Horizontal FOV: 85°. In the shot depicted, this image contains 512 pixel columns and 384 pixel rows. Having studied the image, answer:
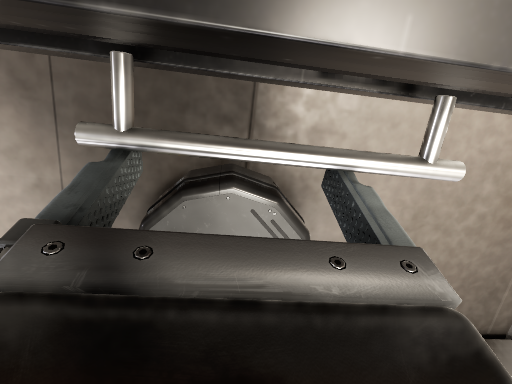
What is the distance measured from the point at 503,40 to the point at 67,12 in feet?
0.352

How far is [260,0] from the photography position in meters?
0.063

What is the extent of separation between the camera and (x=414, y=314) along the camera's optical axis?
2.50 inches

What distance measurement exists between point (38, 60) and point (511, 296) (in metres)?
2.001

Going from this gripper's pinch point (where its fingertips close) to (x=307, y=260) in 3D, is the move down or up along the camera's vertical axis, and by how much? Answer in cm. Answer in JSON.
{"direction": "down", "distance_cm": 3.5}

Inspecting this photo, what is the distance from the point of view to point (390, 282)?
7.1 centimetres

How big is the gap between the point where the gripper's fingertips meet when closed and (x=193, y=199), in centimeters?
55.6

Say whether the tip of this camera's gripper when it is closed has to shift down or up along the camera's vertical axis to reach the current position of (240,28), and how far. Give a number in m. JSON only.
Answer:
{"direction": "up", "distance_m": 0.022}

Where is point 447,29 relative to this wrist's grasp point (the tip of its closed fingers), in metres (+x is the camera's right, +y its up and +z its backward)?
(0.058, 0.024, 0.094)

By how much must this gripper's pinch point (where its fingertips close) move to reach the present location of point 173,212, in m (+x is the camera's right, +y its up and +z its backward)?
(-0.198, -0.068, -0.541)

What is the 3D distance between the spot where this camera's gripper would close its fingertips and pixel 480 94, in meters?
0.162

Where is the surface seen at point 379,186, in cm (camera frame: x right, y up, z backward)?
(45.2, 2.0, -101.4)

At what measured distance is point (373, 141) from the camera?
0.961 meters

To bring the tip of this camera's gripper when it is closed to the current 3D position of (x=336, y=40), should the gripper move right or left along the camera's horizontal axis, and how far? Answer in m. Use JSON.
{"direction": "right", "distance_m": 0.031}

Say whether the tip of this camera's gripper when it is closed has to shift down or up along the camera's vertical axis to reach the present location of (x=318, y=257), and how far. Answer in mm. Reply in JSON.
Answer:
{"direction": "down", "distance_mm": 34}

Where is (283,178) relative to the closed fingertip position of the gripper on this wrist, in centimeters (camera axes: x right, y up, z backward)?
(10.8, 3.1, -81.1)

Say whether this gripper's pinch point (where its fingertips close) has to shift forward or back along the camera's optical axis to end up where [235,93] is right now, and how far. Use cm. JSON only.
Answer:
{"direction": "forward", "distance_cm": 71.2}

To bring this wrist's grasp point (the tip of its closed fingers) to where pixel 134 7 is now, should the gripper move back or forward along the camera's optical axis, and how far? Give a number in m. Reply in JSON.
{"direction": "back", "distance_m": 0.101}

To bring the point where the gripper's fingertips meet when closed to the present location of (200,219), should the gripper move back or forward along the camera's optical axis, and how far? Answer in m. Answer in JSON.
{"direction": "forward", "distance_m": 0.553}
